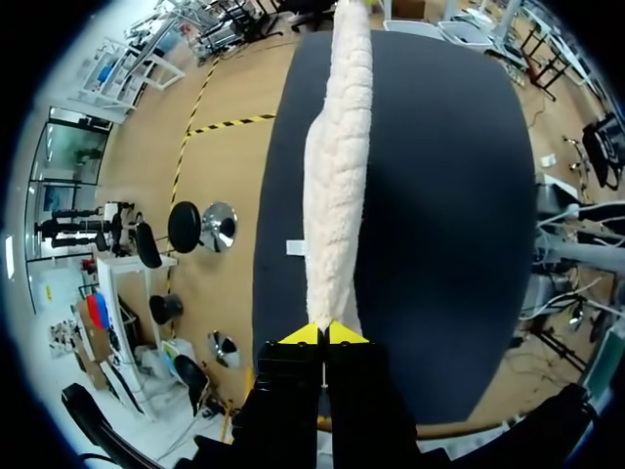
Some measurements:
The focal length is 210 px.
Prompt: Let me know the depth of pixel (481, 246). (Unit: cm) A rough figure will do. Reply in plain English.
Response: 35 centimetres from the camera.

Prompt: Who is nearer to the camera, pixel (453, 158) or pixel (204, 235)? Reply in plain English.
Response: Pixel (453, 158) is closer.

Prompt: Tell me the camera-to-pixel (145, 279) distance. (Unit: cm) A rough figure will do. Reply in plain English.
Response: 146 centimetres.

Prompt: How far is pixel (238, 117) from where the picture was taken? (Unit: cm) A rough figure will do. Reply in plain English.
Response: Depth: 131 centimetres.

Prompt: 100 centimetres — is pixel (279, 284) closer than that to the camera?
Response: yes

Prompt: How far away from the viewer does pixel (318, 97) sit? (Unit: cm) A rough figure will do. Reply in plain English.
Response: The depth is 41 centimetres.

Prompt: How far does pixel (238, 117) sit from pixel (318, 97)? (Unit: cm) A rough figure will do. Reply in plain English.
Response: That's roughly 126 centimetres.

